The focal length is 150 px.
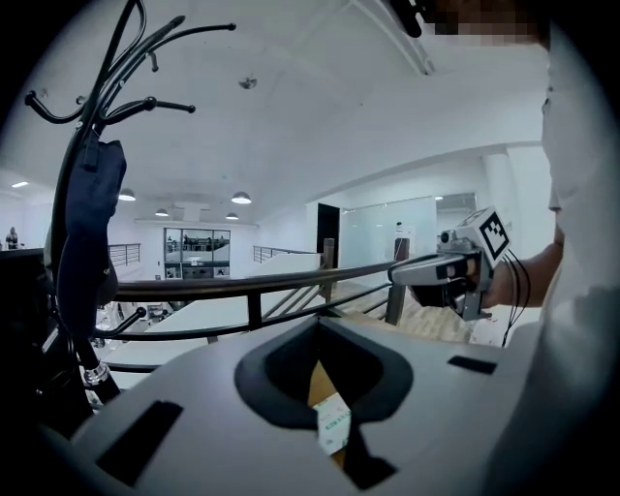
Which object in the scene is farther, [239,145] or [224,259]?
[224,259]

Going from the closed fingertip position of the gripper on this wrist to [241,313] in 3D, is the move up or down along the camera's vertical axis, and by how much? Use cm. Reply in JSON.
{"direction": "down", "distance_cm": 88.2}

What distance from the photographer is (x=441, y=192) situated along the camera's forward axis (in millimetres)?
2581

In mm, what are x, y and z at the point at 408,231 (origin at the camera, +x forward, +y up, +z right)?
(3201, 420, 2333)

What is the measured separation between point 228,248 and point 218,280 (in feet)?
21.364

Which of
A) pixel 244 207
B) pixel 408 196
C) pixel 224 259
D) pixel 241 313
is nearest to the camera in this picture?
pixel 241 313

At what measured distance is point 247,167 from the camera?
11.423 ft

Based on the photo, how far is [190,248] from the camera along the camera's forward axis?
17.027 feet

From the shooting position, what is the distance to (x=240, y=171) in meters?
3.632

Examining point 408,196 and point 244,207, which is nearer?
point 408,196

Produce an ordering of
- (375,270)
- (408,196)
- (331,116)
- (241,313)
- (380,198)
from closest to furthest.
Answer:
(375,270), (241,313), (331,116), (408,196), (380,198)

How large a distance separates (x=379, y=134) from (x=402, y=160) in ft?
2.020

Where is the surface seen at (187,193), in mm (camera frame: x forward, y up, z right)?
(4174, 2003, -4560)

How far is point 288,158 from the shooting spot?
10.832 ft

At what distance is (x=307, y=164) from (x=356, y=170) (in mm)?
1476

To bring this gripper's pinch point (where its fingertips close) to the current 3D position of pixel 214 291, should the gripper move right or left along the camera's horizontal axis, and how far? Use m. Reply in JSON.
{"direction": "left", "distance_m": 0.396}

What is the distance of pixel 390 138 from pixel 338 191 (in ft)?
4.116

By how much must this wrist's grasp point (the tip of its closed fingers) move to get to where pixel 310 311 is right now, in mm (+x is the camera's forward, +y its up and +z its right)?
(715, -322, -22)

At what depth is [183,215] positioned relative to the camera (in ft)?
14.565

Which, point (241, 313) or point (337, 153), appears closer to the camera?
point (241, 313)

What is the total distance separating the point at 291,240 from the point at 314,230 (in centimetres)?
83.7

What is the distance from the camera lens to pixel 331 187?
247.7 cm

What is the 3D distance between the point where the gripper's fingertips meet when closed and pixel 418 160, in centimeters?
201.0

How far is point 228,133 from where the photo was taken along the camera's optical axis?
2270 mm

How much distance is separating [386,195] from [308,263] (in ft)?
9.557

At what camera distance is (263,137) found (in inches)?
99.92

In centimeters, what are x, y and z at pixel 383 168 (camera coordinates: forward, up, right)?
(168.3, 106.0, 92.7)
